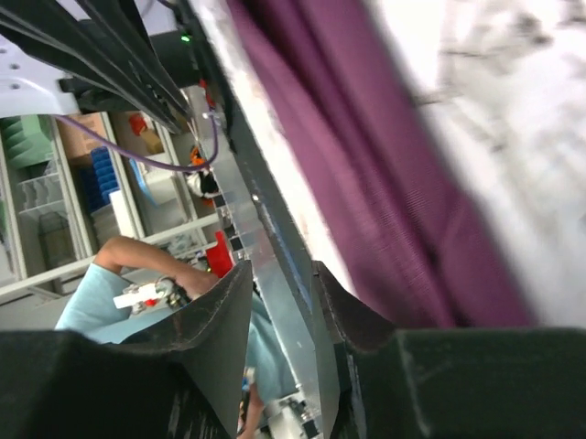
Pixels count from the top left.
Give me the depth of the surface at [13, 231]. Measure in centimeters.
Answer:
roughly 200.3 centimeters
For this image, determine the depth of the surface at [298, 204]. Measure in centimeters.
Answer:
roughly 26.2 centimeters
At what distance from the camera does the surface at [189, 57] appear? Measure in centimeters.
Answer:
roughly 40.2 centimeters
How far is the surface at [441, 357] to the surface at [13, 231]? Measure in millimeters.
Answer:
roughly 2542 millimeters
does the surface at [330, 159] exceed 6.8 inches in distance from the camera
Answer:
no
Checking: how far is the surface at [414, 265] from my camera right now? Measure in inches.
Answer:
roughly 4.0 inches
